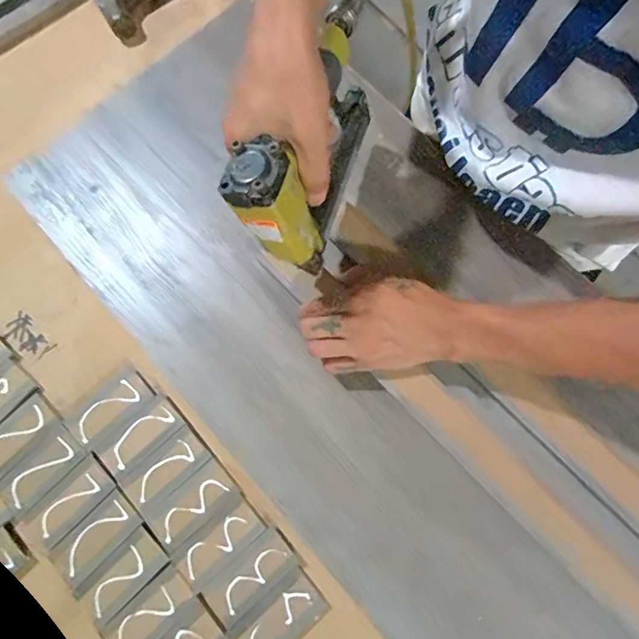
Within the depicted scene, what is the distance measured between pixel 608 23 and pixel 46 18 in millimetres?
611

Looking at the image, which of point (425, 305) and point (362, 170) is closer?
point (425, 305)

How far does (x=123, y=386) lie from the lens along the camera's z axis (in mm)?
435

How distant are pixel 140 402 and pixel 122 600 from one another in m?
0.169

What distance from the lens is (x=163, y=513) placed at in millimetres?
406

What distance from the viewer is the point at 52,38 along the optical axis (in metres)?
0.547

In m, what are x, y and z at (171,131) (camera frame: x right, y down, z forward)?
(-0.163, -0.208, 0.495)

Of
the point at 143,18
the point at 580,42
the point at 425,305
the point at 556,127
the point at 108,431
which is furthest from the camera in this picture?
the point at 143,18

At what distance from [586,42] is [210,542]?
1.488 feet

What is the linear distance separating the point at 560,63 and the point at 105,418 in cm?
45.9

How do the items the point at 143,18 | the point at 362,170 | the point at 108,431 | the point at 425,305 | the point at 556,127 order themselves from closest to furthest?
the point at 556,127, the point at 425,305, the point at 108,431, the point at 362,170, the point at 143,18

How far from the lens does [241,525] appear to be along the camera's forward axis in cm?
39.9

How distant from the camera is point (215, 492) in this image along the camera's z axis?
1.333 ft

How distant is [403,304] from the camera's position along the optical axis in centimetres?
36.9

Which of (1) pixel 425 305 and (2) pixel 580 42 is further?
(1) pixel 425 305

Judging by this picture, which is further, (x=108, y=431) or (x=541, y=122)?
(x=108, y=431)

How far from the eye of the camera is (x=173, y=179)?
48.7cm

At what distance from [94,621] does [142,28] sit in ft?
2.050

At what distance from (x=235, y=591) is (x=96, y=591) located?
0.121 metres

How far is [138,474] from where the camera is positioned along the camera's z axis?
0.414 meters

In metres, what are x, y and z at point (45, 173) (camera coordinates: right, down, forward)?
(-0.300, -0.161, 0.496)

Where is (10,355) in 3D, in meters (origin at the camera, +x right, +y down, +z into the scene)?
(-0.306, 0.035, 0.450)

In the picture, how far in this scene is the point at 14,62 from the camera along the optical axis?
1.782ft
